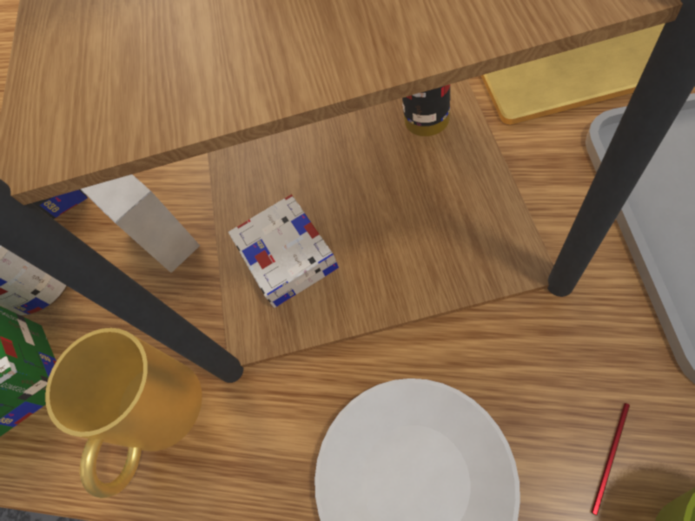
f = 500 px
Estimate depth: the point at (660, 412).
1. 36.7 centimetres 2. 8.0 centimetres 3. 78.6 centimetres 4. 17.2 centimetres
1.
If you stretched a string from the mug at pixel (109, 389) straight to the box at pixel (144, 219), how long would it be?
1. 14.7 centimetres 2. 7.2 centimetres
1.
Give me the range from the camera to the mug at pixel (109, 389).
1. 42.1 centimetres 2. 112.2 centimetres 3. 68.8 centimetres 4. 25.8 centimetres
1.
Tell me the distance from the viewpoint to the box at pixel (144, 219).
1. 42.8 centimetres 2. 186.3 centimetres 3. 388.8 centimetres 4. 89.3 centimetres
1.
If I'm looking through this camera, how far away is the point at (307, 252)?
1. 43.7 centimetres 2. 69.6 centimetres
1.
